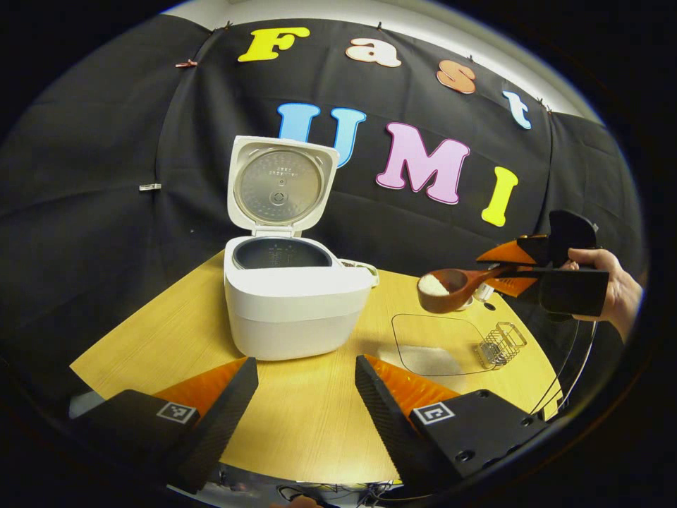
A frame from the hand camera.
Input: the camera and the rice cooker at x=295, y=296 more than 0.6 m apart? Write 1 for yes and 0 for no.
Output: 0
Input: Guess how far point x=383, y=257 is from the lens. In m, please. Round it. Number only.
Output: 0.92
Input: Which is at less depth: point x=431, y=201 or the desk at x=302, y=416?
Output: desk at x=302, y=416
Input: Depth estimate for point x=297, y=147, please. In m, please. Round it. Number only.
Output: 0.43
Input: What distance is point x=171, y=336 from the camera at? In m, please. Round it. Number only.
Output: 0.32
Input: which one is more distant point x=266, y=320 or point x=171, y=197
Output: point x=171, y=197
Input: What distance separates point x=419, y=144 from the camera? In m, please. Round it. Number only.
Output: 0.74
